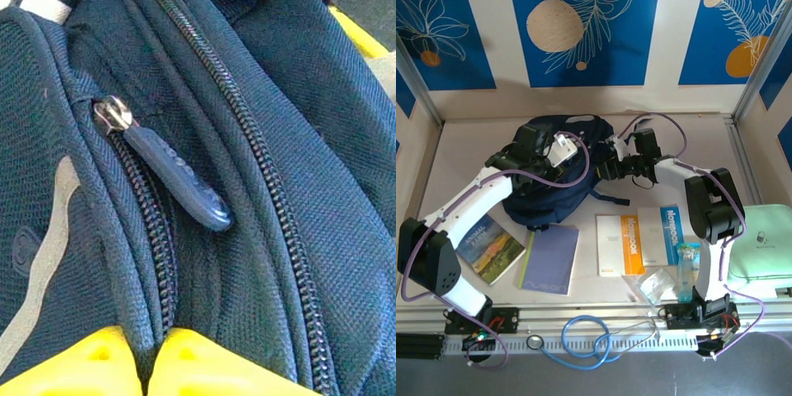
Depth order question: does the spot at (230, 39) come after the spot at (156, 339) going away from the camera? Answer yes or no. Yes.
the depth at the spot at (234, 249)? 0.101 meters.
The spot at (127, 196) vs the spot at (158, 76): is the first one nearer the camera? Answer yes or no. Yes.
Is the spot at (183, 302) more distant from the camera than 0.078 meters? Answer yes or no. Yes.
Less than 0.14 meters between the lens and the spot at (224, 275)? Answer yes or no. Yes.
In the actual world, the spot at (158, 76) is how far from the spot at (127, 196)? 0.037 meters.
